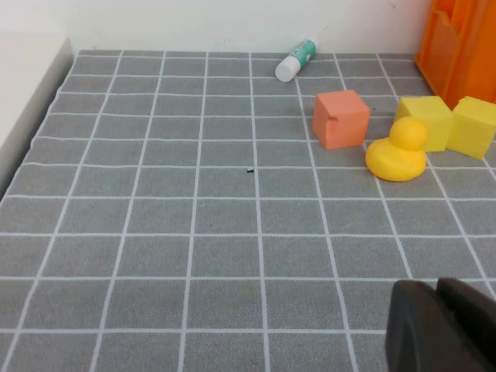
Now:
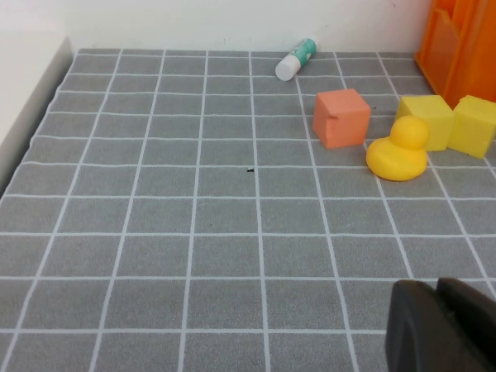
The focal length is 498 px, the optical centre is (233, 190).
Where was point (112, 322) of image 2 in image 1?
[112, 322]
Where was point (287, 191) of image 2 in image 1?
[286, 192]
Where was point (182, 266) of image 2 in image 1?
[182, 266]
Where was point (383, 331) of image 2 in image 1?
[382, 331]
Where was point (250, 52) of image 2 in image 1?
[250, 53]
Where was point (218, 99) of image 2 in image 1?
[218, 100]
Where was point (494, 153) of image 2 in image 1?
[493, 154]
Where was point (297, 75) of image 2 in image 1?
[296, 76]
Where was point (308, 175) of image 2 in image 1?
[308, 176]
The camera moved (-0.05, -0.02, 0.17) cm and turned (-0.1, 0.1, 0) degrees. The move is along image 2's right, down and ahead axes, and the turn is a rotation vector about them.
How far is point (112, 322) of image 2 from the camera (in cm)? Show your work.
Match in image 1: (112, 322)
Lens distortion: small
Without the rotation = (112, 322) rotated by (0.1, -0.1, 0) degrees = (111, 321)
Disparity in x = 111 - 112 = -1 px, too small to triangulate
Estimated depth ≈ 31.7 cm
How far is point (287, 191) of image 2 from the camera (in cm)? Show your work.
Match in image 1: (286, 192)
Lens distortion: small
Without the rotation = (286, 192) rotated by (0.1, -0.1, 0) degrees = (285, 191)
Disparity in x = 285 - 287 = -2 px, too small to triangulate
Estimated depth ≈ 41.6 cm
